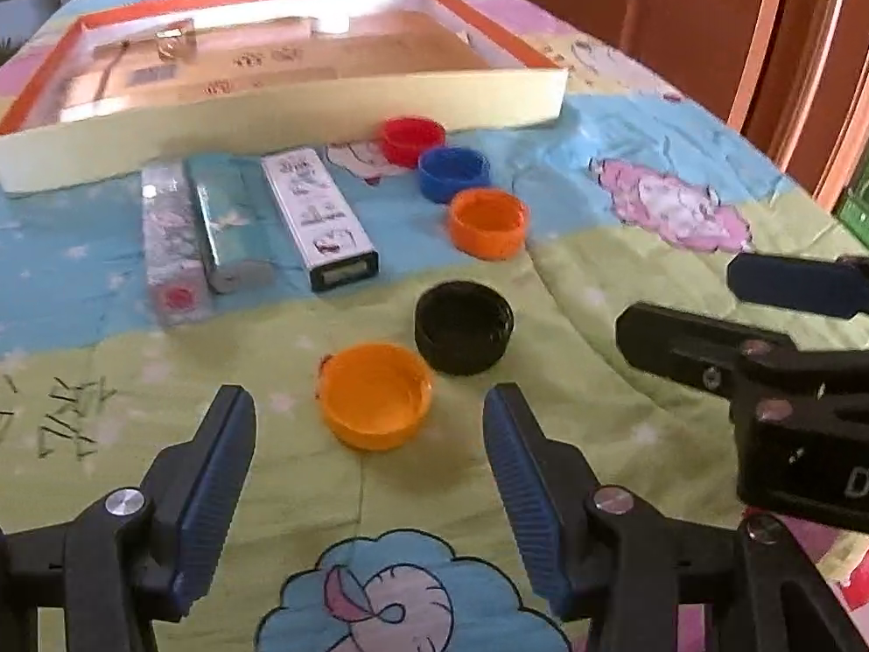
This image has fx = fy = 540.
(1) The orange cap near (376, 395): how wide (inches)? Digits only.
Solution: 1.2
